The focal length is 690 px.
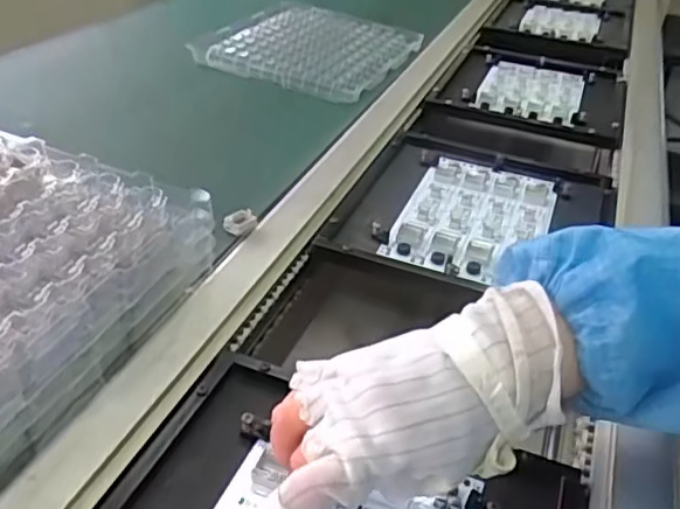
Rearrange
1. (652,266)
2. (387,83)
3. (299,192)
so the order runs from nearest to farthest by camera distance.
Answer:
(652,266) < (299,192) < (387,83)

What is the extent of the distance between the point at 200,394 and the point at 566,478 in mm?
219

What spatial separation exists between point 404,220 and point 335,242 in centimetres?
7.5

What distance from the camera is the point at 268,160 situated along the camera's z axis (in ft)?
3.22

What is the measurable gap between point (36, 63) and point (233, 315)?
1.876 feet

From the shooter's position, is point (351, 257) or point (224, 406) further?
point (351, 257)

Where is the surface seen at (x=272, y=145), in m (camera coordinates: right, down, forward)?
(-0.093, -0.151, 0.952)

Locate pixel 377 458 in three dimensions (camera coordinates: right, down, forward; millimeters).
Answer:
(17, 90, 304)

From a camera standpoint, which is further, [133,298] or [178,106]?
[178,106]

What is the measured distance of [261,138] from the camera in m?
0.94

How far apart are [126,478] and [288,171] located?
668 millimetres

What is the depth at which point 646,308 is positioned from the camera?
12.29 inches

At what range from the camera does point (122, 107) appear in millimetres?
947

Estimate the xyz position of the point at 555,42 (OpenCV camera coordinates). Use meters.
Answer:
(0.343, -0.337, 1.106)

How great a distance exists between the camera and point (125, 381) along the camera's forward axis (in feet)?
1.38

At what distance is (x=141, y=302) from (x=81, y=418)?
0.256ft

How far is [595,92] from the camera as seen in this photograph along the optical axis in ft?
3.15

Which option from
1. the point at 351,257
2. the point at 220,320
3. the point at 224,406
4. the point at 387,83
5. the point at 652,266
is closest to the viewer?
the point at 652,266

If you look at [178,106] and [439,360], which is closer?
[439,360]

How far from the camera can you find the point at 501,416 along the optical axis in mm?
320

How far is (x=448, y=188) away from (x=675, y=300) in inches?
14.90

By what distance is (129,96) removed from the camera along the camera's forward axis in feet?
3.11

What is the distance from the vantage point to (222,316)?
1.573 feet
